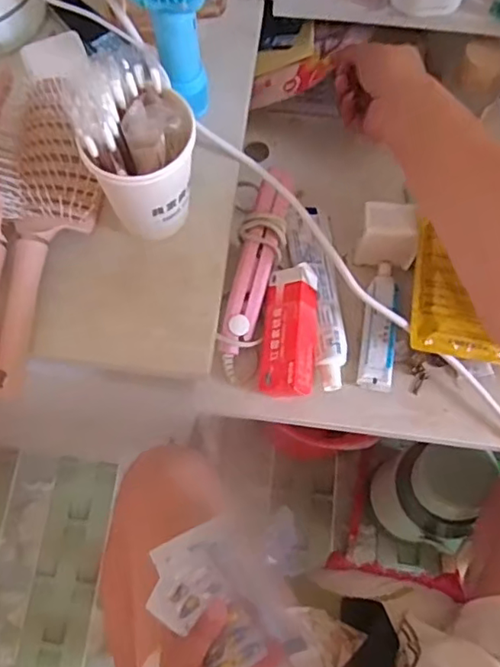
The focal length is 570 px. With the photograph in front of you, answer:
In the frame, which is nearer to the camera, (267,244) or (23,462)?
(267,244)

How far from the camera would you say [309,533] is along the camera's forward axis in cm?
103.5

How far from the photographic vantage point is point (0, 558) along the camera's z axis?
3.288 ft

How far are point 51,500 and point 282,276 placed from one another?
2.500ft

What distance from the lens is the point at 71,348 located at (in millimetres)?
391

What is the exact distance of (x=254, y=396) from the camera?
1.574 ft

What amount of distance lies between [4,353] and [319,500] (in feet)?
2.626

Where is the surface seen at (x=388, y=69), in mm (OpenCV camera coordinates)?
(106, -203, 455)

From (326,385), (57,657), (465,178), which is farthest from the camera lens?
(57,657)

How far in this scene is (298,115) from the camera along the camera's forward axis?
59.3 centimetres

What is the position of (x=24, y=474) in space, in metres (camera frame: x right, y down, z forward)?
(-0.439, 0.274, 1.078)

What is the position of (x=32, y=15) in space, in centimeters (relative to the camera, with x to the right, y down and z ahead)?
(-18.2, -26.5, 47.7)

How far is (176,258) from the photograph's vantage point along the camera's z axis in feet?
1.376

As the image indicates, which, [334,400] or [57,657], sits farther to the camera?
[57,657]

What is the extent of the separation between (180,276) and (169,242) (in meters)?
0.028

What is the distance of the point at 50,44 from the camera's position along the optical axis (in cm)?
45.7

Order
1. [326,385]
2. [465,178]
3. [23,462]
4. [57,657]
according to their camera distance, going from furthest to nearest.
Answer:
[23,462], [57,657], [326,385], [465,178]

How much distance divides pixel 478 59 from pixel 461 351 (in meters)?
0.265

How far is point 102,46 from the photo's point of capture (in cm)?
46.7

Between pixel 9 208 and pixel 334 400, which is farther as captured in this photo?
pixel 334 400

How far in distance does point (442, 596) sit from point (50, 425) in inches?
30.32

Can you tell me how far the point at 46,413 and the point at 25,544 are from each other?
24.0 centimetres

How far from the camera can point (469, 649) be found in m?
0.498
